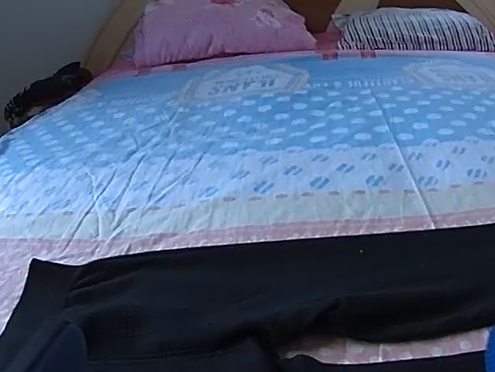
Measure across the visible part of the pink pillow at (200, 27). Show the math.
True span ≈ 57.3 cm
Edge pixels: (134, 34), (301, 17)
Span in pixels = √((301 − 134)² + (34 − 17)²) = 168 px
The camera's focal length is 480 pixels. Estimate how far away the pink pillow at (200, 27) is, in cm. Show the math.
Distance = focal length × true span ÷ span in pixels = 480 × 57.3 ÷ 168 = 163.7 cm
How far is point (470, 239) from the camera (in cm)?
48.5
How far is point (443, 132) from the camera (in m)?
0.800
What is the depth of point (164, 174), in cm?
71.1
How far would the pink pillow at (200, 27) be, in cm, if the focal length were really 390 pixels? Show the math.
Distance = focal length × true span ÷ span in pixels = 390 × 57.3 ÷ 168 = 133.0 cm
